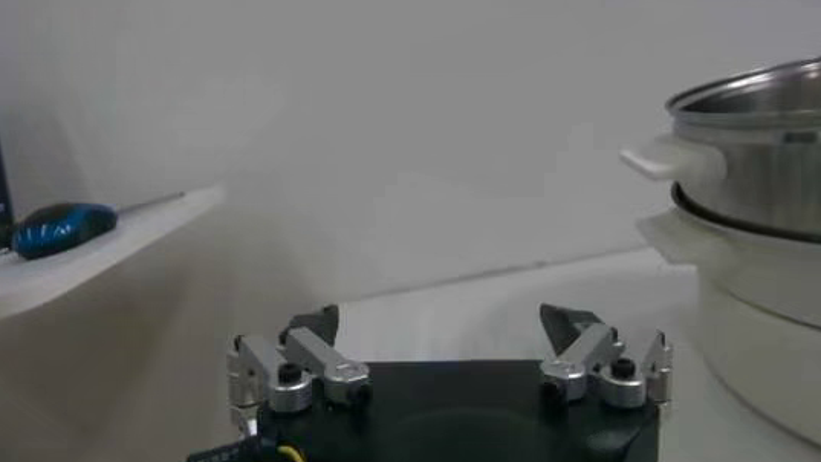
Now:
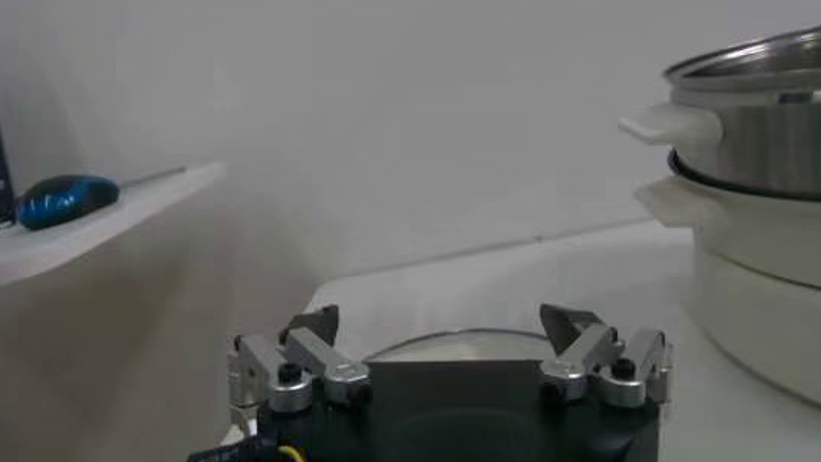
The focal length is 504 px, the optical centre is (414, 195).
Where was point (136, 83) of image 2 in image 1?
[138, 106]
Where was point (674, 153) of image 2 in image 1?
[677, 186]
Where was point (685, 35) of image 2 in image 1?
[688, 61]
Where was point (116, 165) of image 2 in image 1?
[116, 188]
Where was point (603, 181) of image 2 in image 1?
[605, 206]
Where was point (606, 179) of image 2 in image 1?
[608, 204]
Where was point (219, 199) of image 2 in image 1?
[219, 222]
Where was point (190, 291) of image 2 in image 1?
[189, 314]
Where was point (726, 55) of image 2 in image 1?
[730, 85]
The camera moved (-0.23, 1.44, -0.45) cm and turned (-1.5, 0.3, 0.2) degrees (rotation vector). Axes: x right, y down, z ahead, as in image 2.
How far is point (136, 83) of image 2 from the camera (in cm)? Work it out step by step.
Match in image 1: (138, 106)
Lens distortion: small
With the camera's turn undone = (138, 106) rotated by (1.5, -0.3, -0.2) degrees = (133, 93)
Parallax in y = 93 - 83 = 10 px
Pixels from centre = 93 - 195 = -102 px
Depth = (focal length * move down - pixels from centre * move ahead) / parallax = (504 * 1.44 - (-102) * (-0.45)) / 10 = (725.76 - 45.9) / 10 = 679.86 / 10 = 68.0 cm
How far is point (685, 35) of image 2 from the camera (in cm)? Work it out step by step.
Match in image 1: (688, 61)
Lens distortion: small
With the camera's turn undone = (688, 61) rotated by (1.5, -0.3, -0.2) degrees = (686, 46)
Parallax in y = 46 - 35 = 11 px
Pixels from centre = 46 - 195 = -149 px
Depth = (focal length * move down - pixels from centre * move ahead) / parallax = (504 * 1.44 - (-149) * (-0.45)) / 11 = (725.76 - 67.05) / 11 = 658.71 / 11 = 59.9 cm
